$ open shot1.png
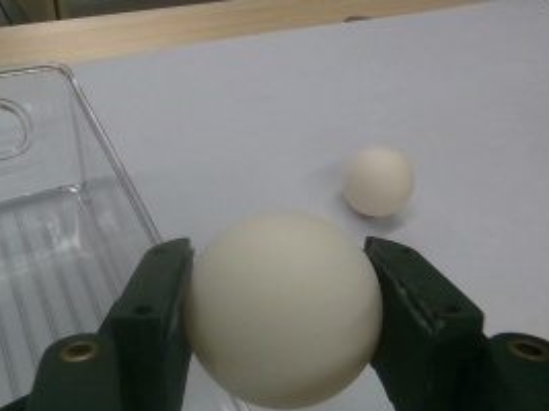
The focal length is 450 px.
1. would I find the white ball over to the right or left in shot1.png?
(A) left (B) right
(B) right
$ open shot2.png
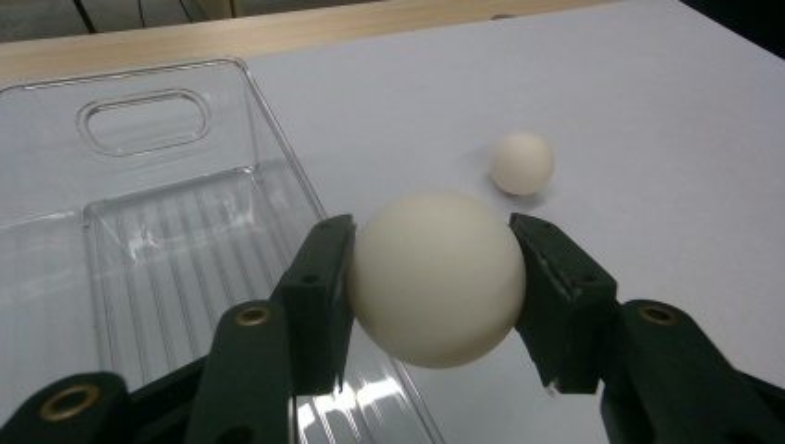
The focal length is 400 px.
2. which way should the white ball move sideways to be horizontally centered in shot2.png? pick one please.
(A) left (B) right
(A) left
